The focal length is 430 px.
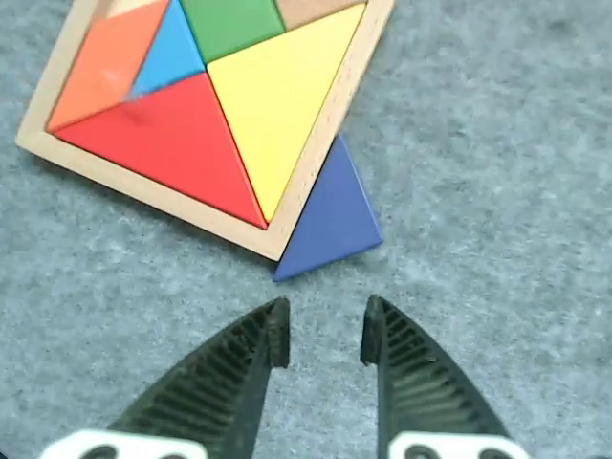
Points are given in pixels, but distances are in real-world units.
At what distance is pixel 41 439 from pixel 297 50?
0.200 meters

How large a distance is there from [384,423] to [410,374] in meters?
0.015

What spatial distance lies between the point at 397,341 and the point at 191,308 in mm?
110

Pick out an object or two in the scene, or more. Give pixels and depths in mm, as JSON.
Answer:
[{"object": "dark blue triangle", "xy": [330, 215], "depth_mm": 175}]

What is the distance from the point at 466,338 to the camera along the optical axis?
0.591 ft

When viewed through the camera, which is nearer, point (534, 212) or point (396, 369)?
point (396, 369)

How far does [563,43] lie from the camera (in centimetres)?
17.7

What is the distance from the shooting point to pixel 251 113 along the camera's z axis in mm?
175

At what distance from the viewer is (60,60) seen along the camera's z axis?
0.180m

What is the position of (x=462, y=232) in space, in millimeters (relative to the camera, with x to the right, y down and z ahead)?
(60, 1, 180)

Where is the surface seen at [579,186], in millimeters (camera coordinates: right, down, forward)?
(107, -18, 177)

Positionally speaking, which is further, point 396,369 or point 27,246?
point 27,246

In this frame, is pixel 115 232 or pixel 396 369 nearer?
pixel 396 369

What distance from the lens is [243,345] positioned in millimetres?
102

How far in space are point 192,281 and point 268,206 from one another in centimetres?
4.7

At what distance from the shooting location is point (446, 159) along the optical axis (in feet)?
0.590

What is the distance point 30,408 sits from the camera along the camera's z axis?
0.188 meters

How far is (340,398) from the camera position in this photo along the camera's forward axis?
0.601 ft
